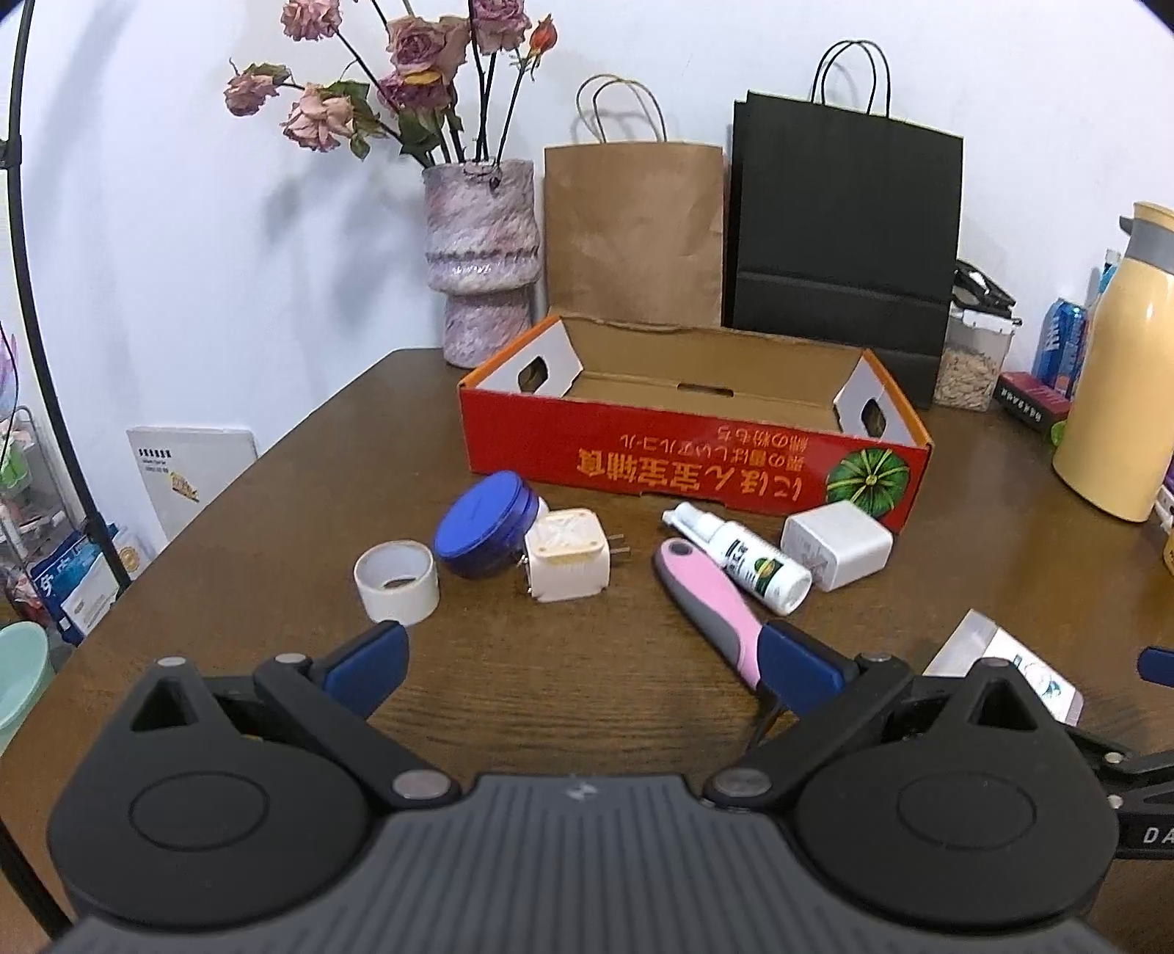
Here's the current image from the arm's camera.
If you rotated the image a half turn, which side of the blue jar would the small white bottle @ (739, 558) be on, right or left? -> left
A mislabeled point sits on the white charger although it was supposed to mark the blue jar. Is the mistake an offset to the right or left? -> right
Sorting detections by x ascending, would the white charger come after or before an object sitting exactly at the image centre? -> after
